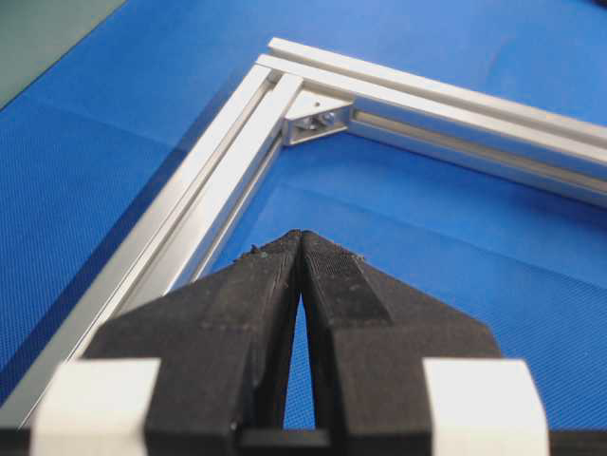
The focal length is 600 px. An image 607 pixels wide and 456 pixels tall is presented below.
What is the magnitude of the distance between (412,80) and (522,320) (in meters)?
0.146

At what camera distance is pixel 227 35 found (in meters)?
0.399

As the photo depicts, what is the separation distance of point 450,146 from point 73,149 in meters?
0.199

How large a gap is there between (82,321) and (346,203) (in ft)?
0.448

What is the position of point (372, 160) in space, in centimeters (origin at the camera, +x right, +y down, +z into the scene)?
(4.3, -3.4, 32.3)

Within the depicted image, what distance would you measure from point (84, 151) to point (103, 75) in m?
0.067

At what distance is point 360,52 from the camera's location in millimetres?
395

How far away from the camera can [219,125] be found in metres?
0.308

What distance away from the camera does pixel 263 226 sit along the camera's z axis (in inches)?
11.41

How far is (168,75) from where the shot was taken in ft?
1.197

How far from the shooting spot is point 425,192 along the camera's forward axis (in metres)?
0.309

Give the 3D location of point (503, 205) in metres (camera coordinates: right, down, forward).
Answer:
(0.106, -0.009, 0.305)

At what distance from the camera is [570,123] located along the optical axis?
12.31 inches

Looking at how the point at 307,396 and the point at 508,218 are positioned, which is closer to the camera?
the point at 307,396

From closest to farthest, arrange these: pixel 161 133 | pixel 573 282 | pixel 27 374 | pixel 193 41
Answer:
pixel 27 374 < pixel 573 282 < pixel 161 133 < pixel 193 41

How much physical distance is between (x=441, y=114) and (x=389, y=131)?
1.15 inches

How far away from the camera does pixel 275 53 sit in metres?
0.356

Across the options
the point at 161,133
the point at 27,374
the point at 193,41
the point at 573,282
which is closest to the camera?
the point at 27,374

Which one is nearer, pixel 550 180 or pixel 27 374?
pixel 27 374

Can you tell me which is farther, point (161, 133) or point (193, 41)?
point (193, 41)

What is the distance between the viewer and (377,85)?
337 mm

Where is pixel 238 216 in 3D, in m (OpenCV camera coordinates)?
(-0.026, -0.004, 0.290)

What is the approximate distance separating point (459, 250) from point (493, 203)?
40 mm
